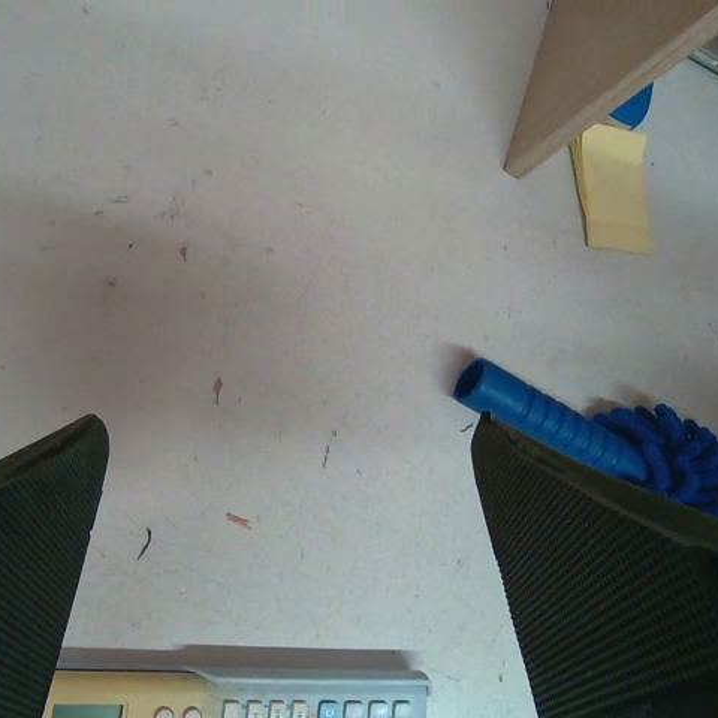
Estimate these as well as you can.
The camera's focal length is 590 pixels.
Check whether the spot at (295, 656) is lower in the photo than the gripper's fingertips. Yes.
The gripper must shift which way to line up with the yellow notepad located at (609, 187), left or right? right
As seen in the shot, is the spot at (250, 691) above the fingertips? No.
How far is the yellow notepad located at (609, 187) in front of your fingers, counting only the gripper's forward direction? About 8.6 inches.
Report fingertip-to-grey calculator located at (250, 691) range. About 4.9 inches.
